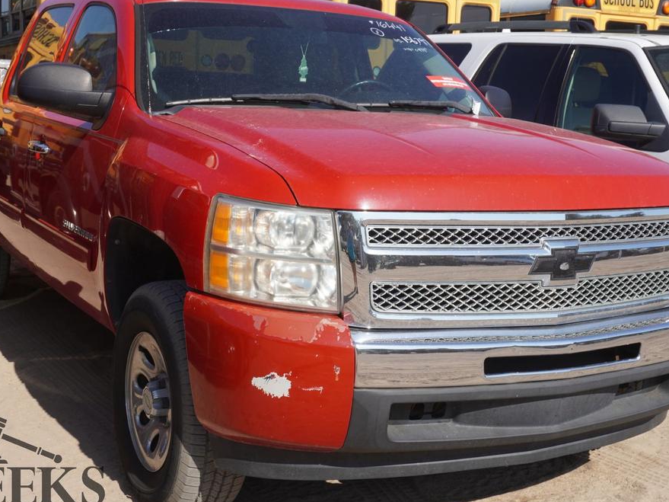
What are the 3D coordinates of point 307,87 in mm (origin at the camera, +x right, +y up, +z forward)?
(-112, 686, 4244)

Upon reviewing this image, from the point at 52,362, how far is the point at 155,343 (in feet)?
6.73

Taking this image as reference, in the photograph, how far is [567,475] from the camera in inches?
157

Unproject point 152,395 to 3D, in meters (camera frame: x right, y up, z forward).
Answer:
(-0.61, -0.49, 3.42)

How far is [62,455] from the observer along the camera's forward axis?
3.99 meters

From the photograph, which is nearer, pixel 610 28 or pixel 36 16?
pixel 36 16

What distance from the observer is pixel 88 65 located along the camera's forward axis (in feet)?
14.9

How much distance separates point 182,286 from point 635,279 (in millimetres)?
1513

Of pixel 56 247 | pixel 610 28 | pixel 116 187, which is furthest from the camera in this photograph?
pixel 610 28

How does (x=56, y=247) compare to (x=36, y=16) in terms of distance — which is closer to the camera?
(x=56, y=247)

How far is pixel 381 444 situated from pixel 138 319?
97 cm

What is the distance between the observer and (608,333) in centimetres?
323

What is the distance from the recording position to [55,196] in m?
4.38

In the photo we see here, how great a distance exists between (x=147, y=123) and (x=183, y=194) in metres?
0.64

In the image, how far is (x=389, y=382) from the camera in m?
2.90

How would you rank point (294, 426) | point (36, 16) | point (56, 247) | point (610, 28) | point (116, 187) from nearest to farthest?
point (294, 426), point (116, 187), point (56, 247), point (36, 16), point (610, 28)

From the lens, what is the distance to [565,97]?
6104 mm

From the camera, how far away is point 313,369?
287 cm

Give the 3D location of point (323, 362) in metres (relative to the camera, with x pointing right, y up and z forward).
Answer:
(-0.03, -0.31, 2.87)

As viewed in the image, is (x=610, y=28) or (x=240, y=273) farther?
(x=610, y=28)

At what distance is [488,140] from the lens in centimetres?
357

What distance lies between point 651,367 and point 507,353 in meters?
0.65

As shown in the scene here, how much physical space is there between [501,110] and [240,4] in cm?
145
